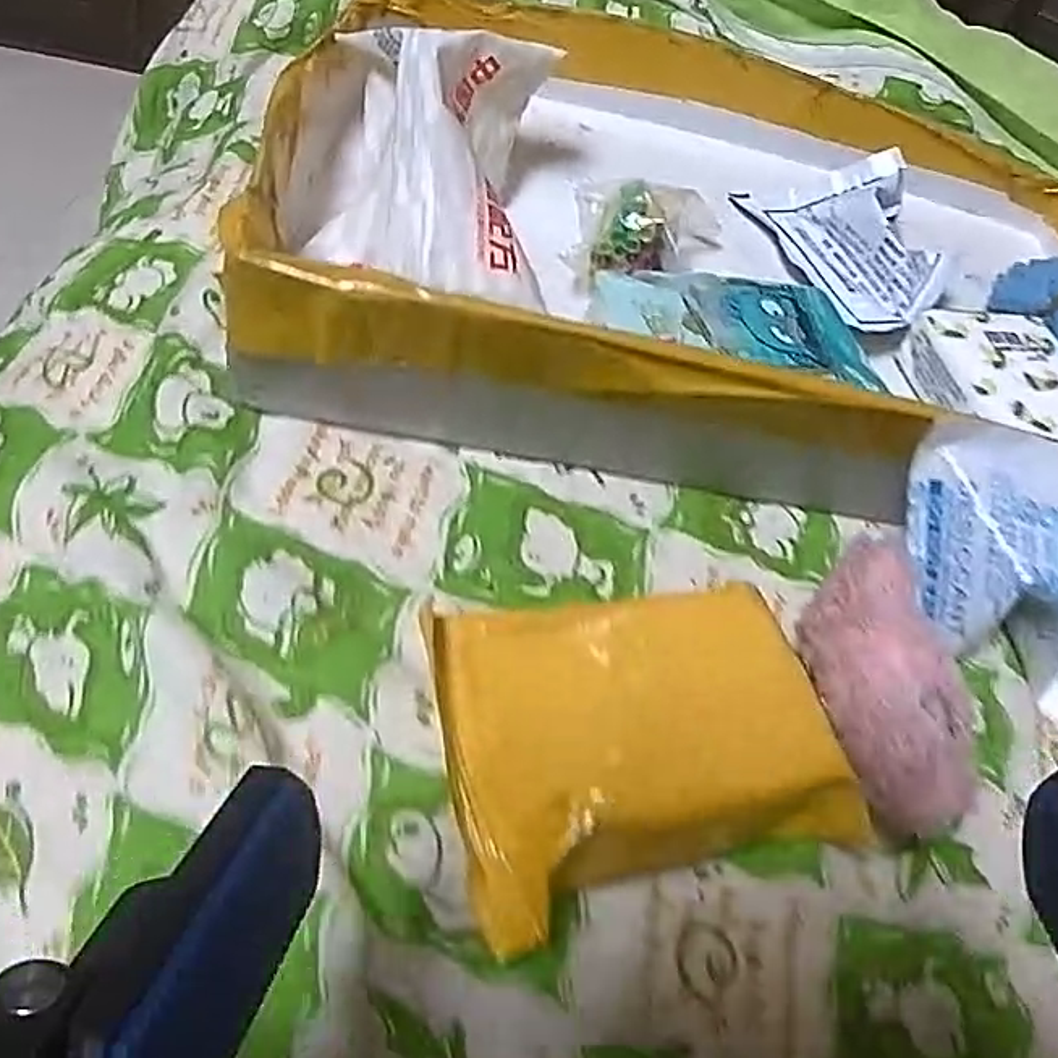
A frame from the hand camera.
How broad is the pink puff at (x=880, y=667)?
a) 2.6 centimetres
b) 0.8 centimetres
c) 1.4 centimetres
a
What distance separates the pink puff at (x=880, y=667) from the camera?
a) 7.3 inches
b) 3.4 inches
a
